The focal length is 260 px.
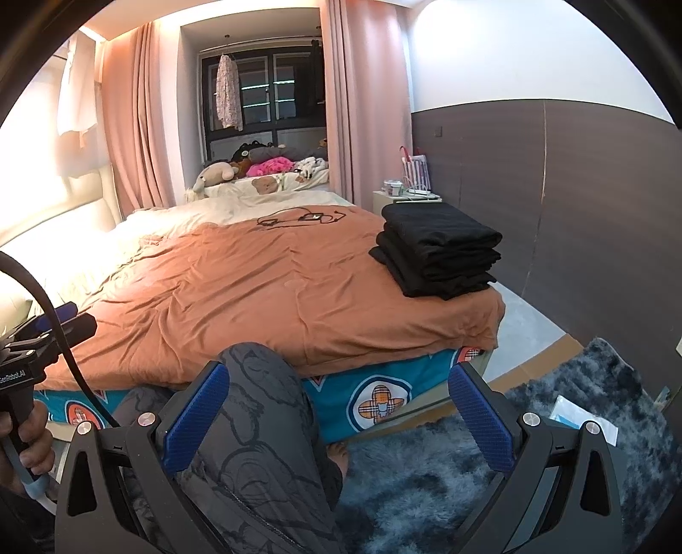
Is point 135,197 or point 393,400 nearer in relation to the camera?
point 393,400

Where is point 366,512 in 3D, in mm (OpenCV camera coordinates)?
(65, 508, 456)

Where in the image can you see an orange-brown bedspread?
[256, 290]

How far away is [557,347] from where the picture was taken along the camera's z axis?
0.88 meters

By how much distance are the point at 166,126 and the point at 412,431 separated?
200.1 centimetres

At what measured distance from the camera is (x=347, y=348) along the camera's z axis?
0.46 meters

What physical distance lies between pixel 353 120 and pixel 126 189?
147.4 cm

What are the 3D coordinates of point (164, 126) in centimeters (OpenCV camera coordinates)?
(-110.0, -103.4, 119.6)

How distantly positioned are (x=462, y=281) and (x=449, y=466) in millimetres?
467

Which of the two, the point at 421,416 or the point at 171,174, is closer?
the point at 421,416

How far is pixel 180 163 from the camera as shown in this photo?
1.35 metres

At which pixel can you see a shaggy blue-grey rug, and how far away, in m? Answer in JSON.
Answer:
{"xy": [469, 469], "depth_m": 0.511}

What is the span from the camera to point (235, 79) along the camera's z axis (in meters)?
1.44

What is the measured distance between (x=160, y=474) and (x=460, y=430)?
77.8 cm

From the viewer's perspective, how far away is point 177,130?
1.25m

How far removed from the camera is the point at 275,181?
157.5cm

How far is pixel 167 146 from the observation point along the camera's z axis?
1.27m

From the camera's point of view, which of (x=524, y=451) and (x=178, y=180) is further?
(x=178, y=180)

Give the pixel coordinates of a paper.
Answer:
(606, 430)

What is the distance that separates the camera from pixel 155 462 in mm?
48
